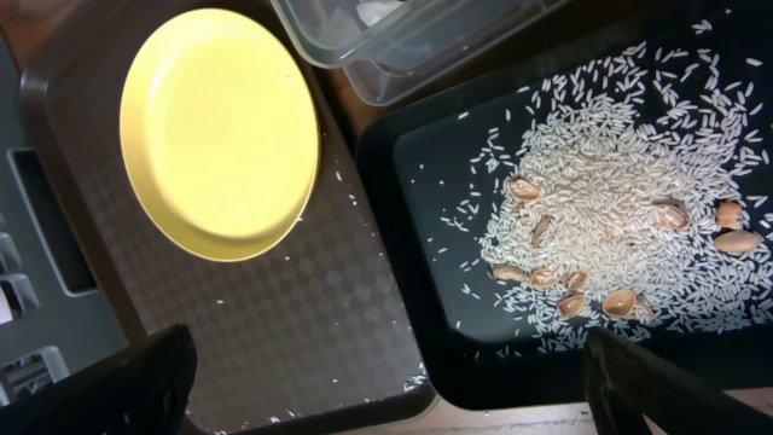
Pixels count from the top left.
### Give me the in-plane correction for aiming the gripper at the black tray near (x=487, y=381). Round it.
Aligning the claw with the black tray near (x=487, y=381) in the end effector's frame takes 0.07 m to the right and 0.14 m down.

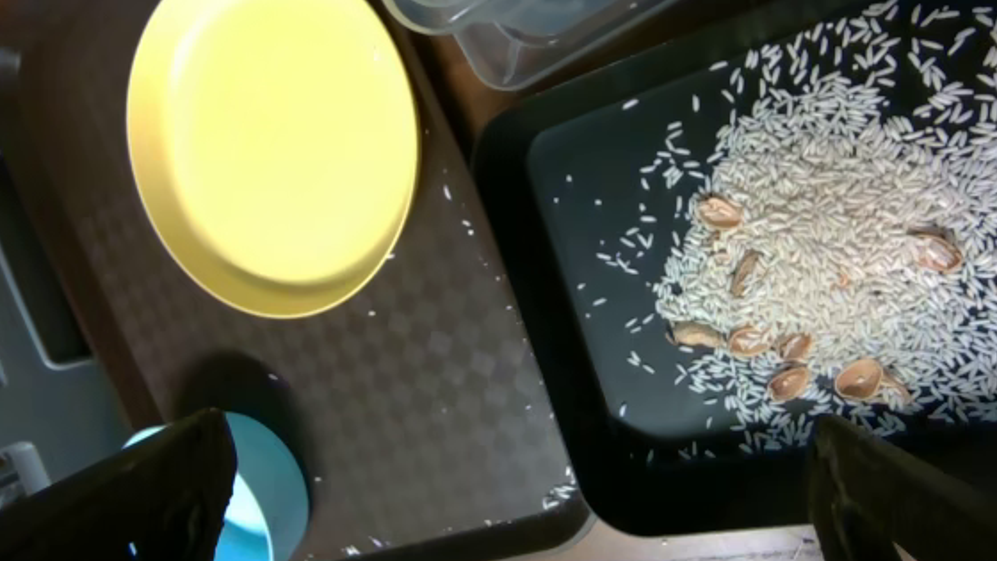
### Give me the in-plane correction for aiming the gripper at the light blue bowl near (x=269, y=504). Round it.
Aligning the claw with the light blue bowl near (x=269, y=504) in the end effector's frame takes 0.13 m to the left and 0.18 m down.

